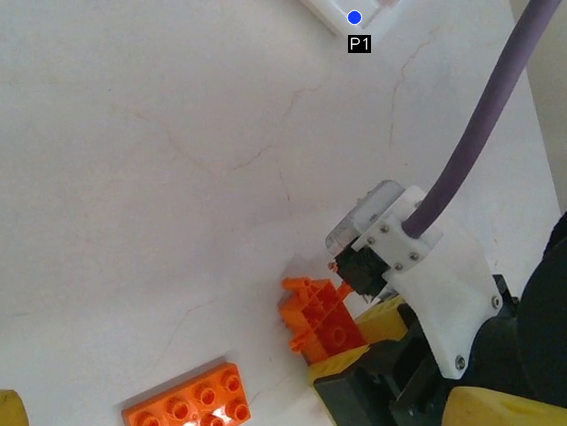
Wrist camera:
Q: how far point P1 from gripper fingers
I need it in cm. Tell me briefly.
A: Around 28.2 cm to point P1.
